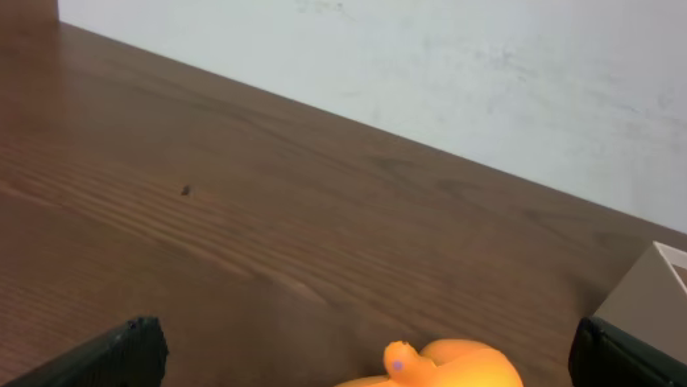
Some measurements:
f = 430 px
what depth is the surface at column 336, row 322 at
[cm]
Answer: 31.2
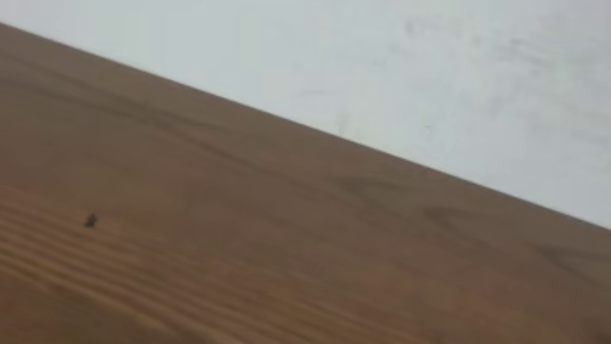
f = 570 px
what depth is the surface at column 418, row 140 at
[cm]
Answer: 60.4
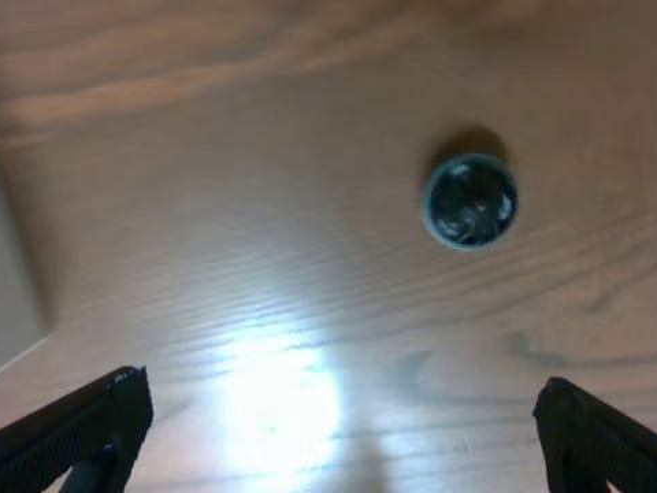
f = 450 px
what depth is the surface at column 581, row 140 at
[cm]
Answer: 24.8
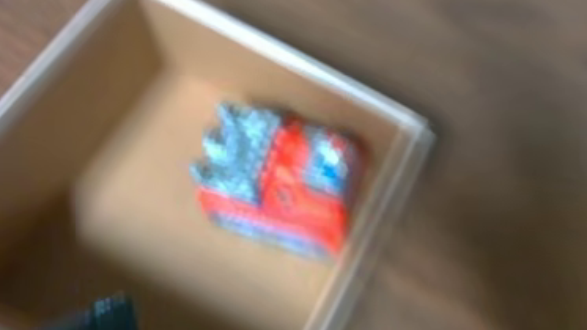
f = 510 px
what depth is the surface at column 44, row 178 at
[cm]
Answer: 32.2
